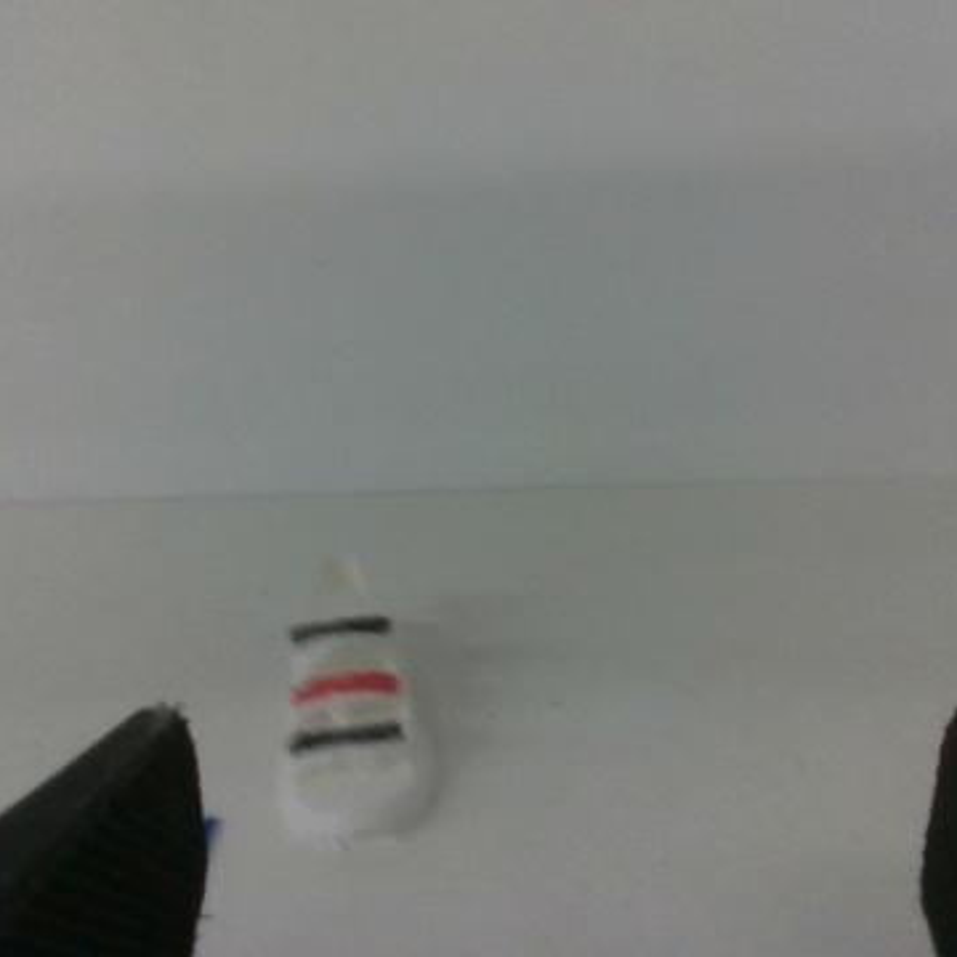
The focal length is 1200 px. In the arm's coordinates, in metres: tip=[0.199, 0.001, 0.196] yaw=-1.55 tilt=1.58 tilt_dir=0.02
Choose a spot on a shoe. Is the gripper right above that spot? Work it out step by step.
Shoe: at (357, 737)
Going straight down, the gripper lands: below the image
Gap right in the image ≈ -0.068 m
Gap up in the image ≈ 0.291 m
Image right, in the arm's axes = (cos(yaw), sin(yaw)) = (cos(-1.55), sin(-1.55)) = (0.021, -1.000)
Image up, in the arm's axes = (-sin(yaw), cos(yaw)) = (1.000, 0.021)
Move = gap right × image right + gap up × image up = -0.068 × (0.021, -1.000) + 0.291 × (1.000, 0.021) = (0.290, 0.074) m
New position = tip + move = (0.199, 0.001) + (0.290, 0.074) = (0.489, 0.075) m
Length of the move = √(0.290² + 0.074²) = 0.299 m
Lined up (within 0.02 m)? 0.299 ≥ 0.02, so no
